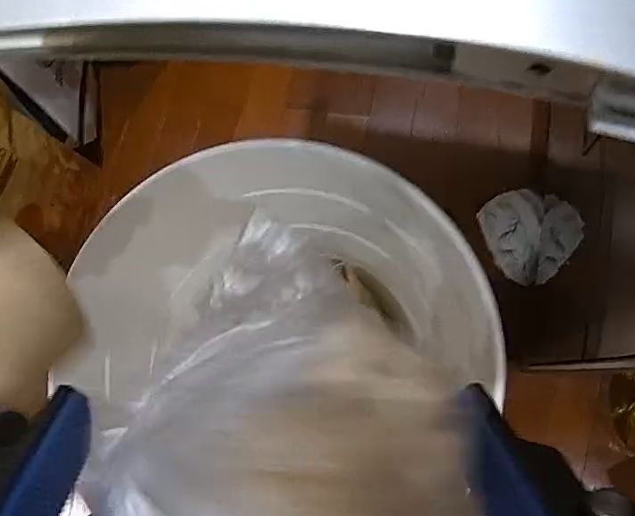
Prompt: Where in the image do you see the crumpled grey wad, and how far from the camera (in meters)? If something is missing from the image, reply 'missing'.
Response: (531, 227), 0.741 m

